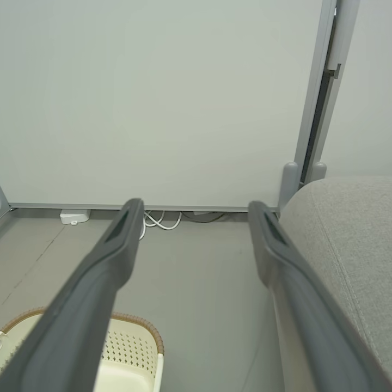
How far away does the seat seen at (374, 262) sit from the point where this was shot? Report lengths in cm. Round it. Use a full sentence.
From the viewpoint of this photo, the seat seen at (374, 262) is 30 cm away.
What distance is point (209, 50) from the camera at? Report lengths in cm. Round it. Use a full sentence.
Point (209, 50) has a depth from the camera of 61 cm.
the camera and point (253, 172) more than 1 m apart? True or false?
False
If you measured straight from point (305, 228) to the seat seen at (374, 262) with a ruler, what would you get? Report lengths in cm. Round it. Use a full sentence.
The actual distance between point (305, 228) and the seat seen at (374, 262) is close to 12 cm.
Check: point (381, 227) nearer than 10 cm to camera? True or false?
False
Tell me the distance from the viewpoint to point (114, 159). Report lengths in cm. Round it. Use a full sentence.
The camera is separated from point (114, 159) by 79 cm.
